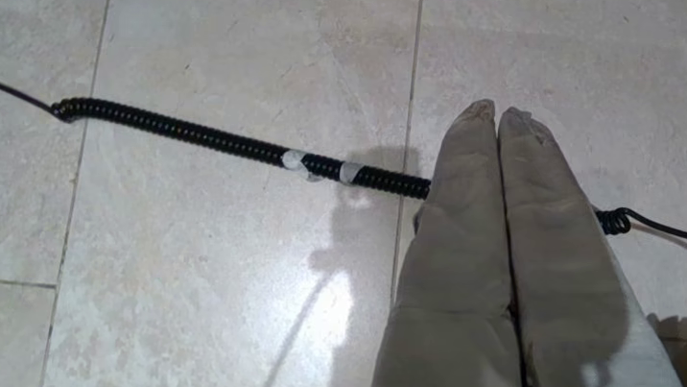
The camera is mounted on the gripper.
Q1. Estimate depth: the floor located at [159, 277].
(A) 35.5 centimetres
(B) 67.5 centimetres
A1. B

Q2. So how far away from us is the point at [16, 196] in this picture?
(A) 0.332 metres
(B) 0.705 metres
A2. B

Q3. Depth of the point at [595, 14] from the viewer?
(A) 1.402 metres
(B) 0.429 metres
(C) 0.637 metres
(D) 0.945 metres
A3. C

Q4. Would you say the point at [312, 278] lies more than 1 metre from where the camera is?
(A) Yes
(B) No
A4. B

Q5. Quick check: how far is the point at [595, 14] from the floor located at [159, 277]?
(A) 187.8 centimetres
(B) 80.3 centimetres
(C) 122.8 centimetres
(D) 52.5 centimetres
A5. D

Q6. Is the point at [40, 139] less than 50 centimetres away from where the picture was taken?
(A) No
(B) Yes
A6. A

